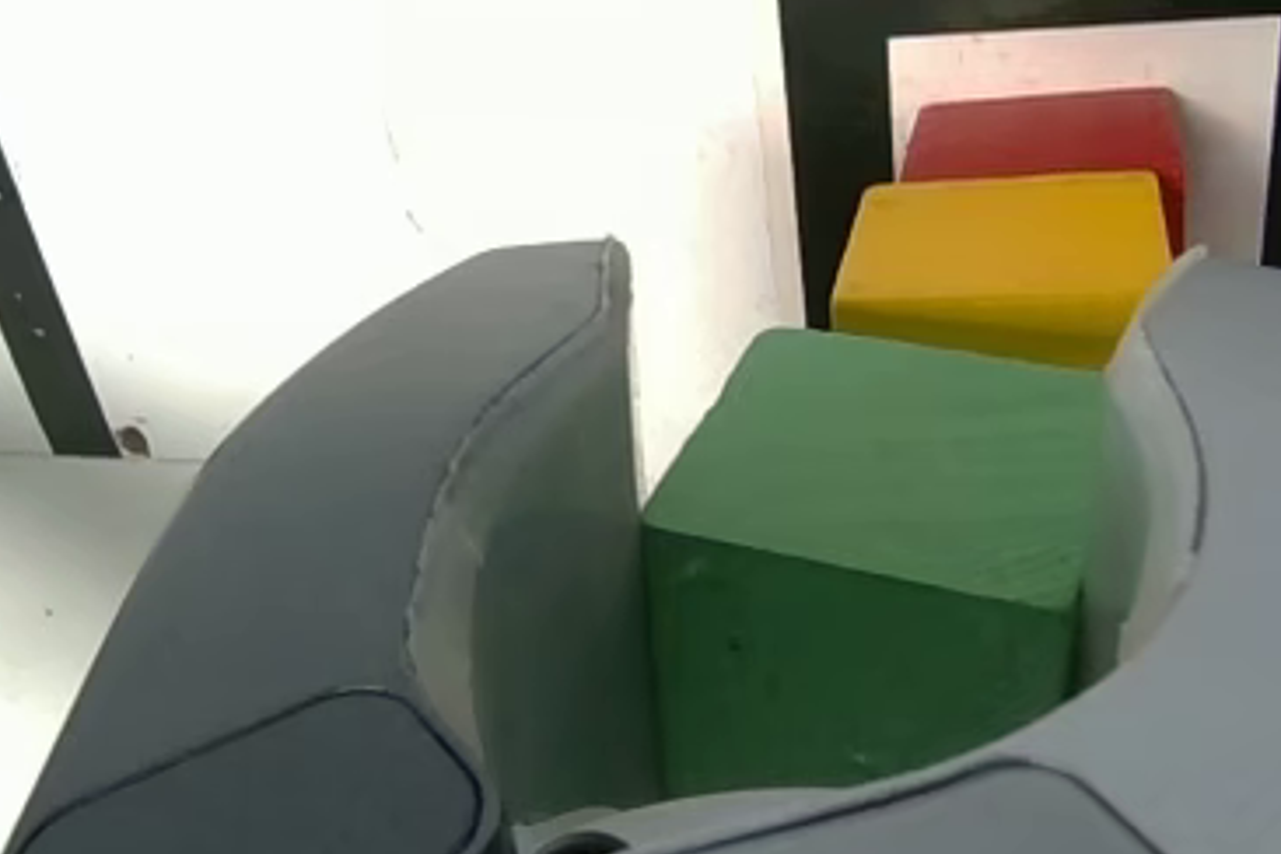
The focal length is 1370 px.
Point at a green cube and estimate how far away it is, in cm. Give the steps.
Location: (869, 526)
Endpoints: (645, 563), (1083, 563)
Size in pixels = 1083 - 645 = 438 px
Actual size: about 3.7 cm
Depth = focal length * actual size / size in pixels = 1370 * 3.7 / 438 = 11.6 cm
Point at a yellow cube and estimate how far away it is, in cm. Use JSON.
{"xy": [925, 239], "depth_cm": 16.5}
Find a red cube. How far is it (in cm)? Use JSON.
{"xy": [1055, 131], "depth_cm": 21.2}
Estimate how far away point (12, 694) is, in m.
0.389
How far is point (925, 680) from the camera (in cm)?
11.6
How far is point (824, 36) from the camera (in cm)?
23.2
